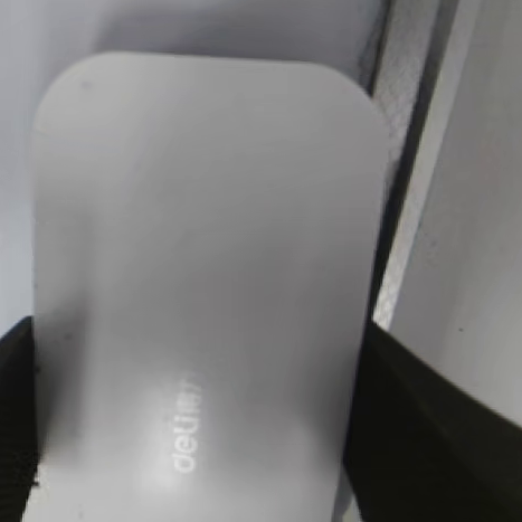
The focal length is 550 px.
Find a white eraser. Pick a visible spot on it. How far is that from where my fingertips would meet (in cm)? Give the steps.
Where the fingertips would meet: at (189, 348), depth ≈ 12.1 cm
White eraser: at (203, 265), depth ≈ 9.6 cm
Forward = object depth - fingertip depth = 9.6 - 12.1 = -2.5 cm
Right of the fingertips ≈ 0.3 cm
Down from the fingertips ≈ -2.0 cm
Straight-line distance = √(forward² + right² + down²) = √((-2.5)² + 0.3² + (-2.0)²) = 3.2 cm
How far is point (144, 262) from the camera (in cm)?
9.6
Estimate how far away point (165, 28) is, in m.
0.125
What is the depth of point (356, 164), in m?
0.091
